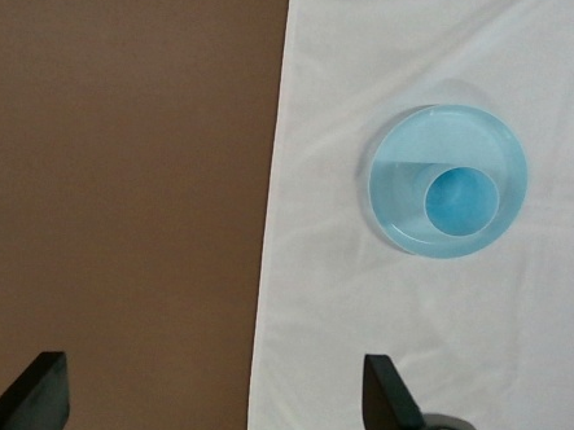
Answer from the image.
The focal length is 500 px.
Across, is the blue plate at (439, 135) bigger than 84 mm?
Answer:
Yes
